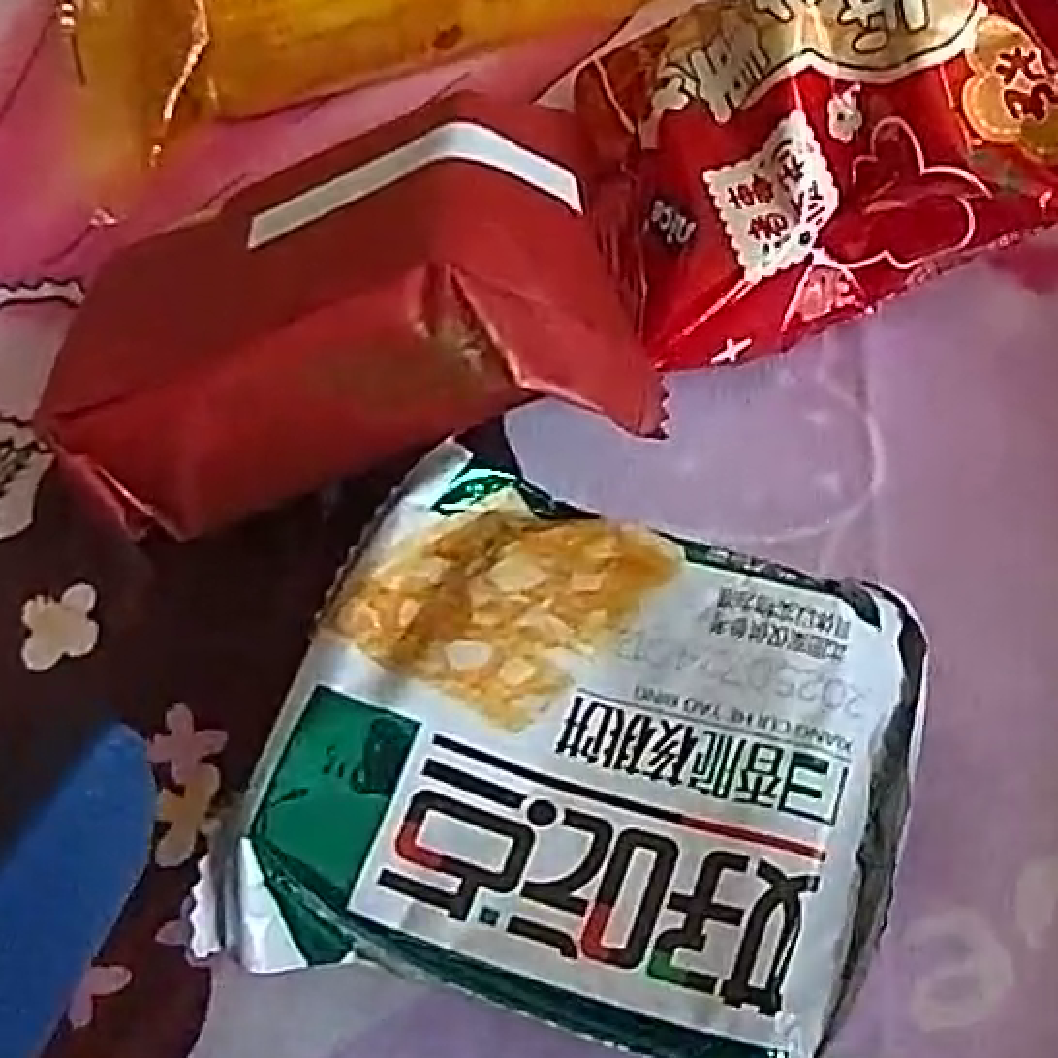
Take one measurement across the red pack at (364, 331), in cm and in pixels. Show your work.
Physical size ≈ 7.2 cm
Opposite edges: (59, 449), (601, 240)
Apparent size = √((601 − 59)² + (449 − 240)²) = 581 px
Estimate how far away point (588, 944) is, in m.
0.10
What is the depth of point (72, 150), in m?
0.19
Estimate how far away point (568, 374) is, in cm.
13.4
